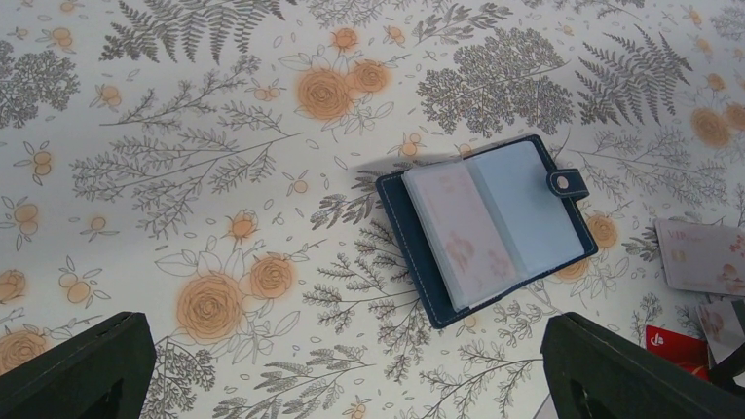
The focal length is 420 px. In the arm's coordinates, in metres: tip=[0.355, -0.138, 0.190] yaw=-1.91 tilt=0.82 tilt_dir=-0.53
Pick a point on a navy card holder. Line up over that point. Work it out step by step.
Navy card holder: pixel (487, 229)
Where the gripper would land: (292, 340)
Gap right in the image ~ 0.132 m
Gap up in the image ~ 0.072 m
Image right, in the arm's axes = (cos(yaw), sin(yaw)) = (cos(-1.91), sin(-1.91)) = (-0.333, -0.943)
Image up, in the arm's axes = (-sin(yaw), cos(yaw)) = (0.943, -0.333)
Move = gap right * image right + gap up * image up = 0.132 * (-0.333, -0.943) + 0.072 * (0.943, -0.333) = (0.024, -0.148) m
New position = tip + move = (0.355, -0.138) + (0.024, -0.148) = (0.379, -0.286) m
Length of the move = sqrt(0.024**2 + (-0.148)**2) = 0.150 m
Lined up to begin with (within 0.02 m)? 0.150 >= 0.02, so no
